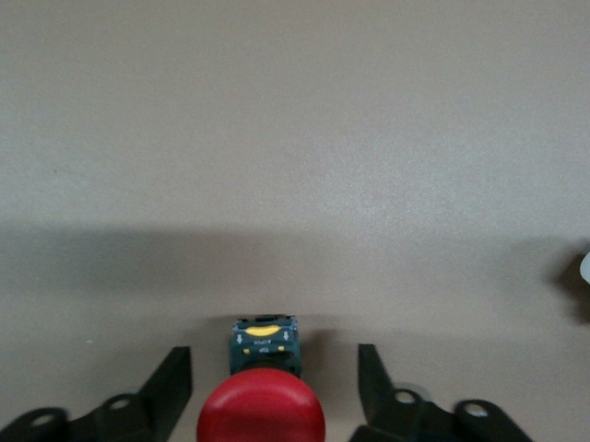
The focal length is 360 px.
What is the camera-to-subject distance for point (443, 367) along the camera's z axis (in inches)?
7.36

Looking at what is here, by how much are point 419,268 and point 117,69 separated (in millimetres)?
181

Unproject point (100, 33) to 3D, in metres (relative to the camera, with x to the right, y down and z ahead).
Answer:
(-0.096, -0.093, 0.173)

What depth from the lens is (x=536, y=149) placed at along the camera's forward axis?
0.189 meters

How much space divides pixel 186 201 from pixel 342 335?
10.4cm

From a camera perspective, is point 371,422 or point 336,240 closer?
point 371,422

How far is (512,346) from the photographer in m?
0.190

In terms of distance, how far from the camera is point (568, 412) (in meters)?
0.192

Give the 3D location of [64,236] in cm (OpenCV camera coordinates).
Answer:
(-11.3, 0.5, 17.3)

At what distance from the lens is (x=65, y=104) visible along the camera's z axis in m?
0.172

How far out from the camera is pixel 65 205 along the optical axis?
0.172 metres

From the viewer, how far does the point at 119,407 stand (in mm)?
107

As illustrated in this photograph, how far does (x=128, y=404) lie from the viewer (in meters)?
0.109

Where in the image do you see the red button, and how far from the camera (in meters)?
[263, 414], 0.105 meters

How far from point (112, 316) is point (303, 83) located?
0.150 meters

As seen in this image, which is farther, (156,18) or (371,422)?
(156,18)

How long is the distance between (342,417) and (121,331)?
0.394ft
